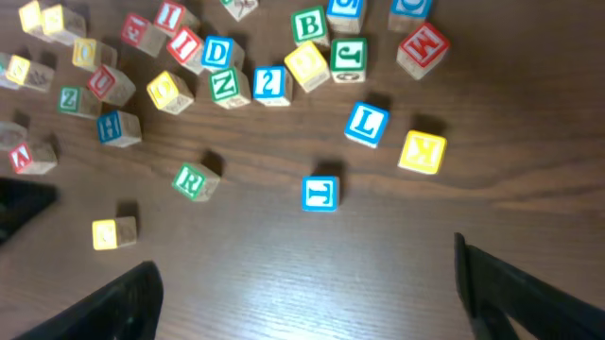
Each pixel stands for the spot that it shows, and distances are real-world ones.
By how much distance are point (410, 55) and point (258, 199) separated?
0.195 meters

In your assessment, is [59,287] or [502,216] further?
[59,287]

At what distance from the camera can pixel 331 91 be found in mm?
303

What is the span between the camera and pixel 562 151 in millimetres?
253

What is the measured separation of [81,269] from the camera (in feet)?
1.200

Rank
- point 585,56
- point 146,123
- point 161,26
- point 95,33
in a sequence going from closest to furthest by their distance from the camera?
point 585,56 → point 161,26 → point 146,123 → point 95,33

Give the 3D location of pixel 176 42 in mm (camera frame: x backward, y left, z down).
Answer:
(-312, 126, -130)

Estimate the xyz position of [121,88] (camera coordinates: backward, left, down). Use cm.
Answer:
(-34.2, 20.0, -9.0)

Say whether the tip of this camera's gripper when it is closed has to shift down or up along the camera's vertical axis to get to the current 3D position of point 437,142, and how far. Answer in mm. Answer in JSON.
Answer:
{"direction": "up", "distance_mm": 56}

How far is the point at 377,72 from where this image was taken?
0.960 feet

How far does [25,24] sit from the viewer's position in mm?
365

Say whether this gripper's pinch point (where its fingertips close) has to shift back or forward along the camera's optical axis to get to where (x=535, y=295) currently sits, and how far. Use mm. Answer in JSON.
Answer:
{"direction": "back", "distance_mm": 30}

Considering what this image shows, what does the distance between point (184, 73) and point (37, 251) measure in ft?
0.972

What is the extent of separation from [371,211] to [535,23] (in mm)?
216

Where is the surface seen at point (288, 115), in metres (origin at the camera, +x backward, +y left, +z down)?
(-0.312, 0.011, -0.054)

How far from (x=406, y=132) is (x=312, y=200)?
0.355ft

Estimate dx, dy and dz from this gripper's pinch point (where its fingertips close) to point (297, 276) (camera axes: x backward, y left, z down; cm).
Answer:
(-20.7, 0.2, 7.1)

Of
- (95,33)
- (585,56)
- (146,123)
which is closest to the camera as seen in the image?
(585,56)

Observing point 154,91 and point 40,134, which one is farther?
point 40,134

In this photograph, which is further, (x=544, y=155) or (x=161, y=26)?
(x=161, y=26)

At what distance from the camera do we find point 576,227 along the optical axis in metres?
0.248

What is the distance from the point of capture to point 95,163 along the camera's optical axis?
0.368 metres

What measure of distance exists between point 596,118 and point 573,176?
50 millimetres

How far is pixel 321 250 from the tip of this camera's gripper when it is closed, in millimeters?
209

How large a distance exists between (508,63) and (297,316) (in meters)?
0.303

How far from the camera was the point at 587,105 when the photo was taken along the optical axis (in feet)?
0.823

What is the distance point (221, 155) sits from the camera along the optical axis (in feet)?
1.075
